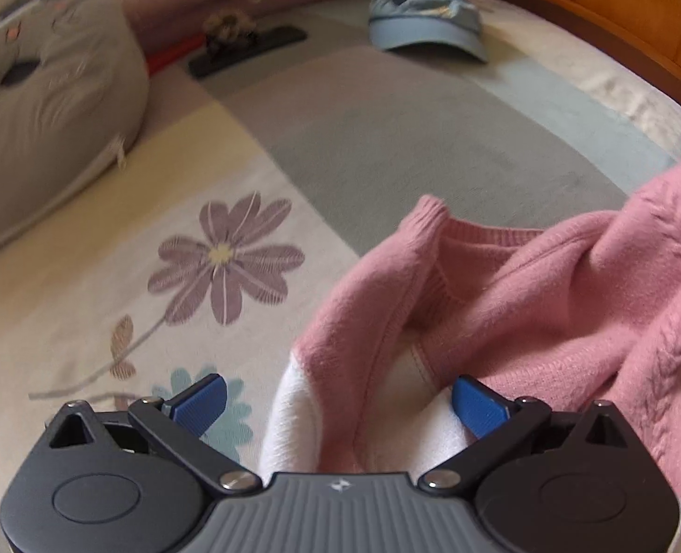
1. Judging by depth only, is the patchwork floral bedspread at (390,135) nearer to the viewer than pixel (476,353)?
No
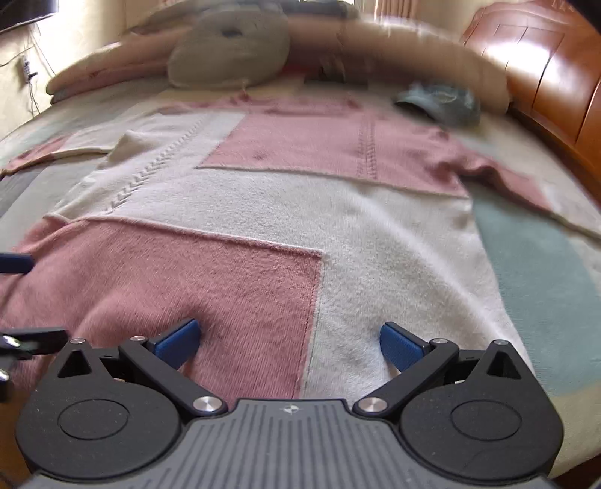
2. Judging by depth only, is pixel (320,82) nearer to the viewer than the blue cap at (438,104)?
No
